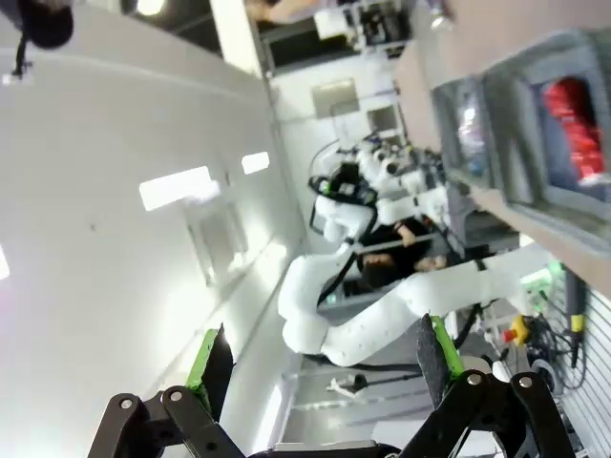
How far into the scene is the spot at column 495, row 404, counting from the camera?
0.09 metres
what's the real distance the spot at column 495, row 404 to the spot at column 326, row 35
6.07 metres
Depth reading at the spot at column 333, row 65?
6.05 metres
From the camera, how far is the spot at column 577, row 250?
0.40 metres
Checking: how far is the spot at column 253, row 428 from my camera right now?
3.00 metres
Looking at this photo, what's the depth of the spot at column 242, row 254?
3.76 metres
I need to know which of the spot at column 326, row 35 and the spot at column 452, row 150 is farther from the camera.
The spot at column 326, row 35
